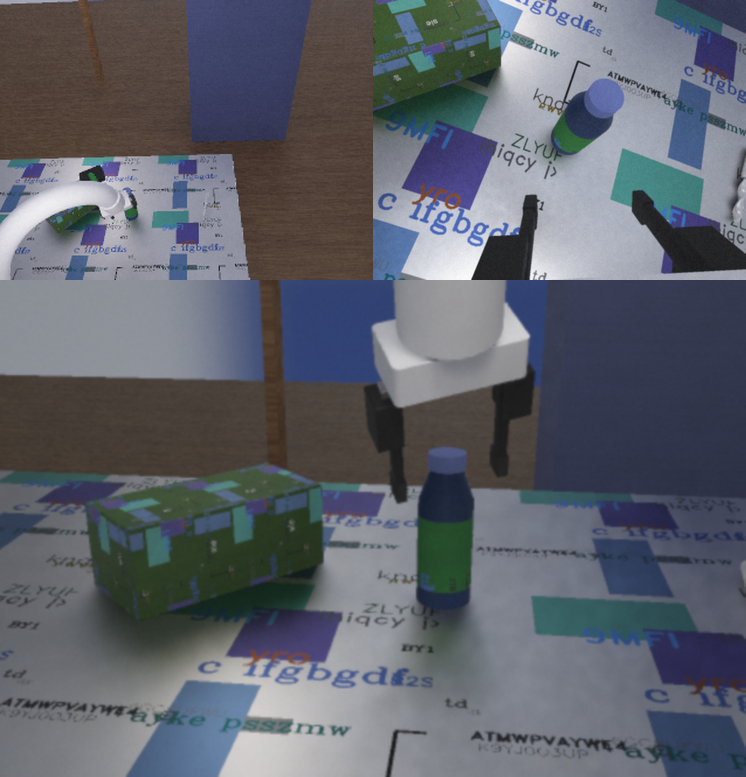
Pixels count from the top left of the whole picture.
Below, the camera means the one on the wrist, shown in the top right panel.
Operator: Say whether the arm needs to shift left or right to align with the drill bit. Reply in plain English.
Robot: From the hand's current position, the drill bit is to the right.
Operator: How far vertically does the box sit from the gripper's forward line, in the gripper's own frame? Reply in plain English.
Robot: To bring the jaws onto the box vertically in the wrist view, the gripper should travel 117 mm up.
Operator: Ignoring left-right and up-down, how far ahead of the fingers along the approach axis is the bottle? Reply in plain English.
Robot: To be level with the bottle, the gripper must still advance 54 mm.
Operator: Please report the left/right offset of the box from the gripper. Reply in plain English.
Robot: The left/right gap between the gripper fingers and the box measures 133 mm left.
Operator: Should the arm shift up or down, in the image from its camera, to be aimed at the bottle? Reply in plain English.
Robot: Seen from the hand camera, aiming at the bottle calls for a shift up.
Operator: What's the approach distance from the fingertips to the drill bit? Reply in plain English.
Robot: The gripper's remaining advance to be level with the drill bit is 150 mm.
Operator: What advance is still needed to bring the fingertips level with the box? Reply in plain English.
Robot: For the fingertips to be even with the box, the arm must advance 90 mm.
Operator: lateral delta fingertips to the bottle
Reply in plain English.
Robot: The side-to-side move that centers the gripper on the bottle is 9 mm right.
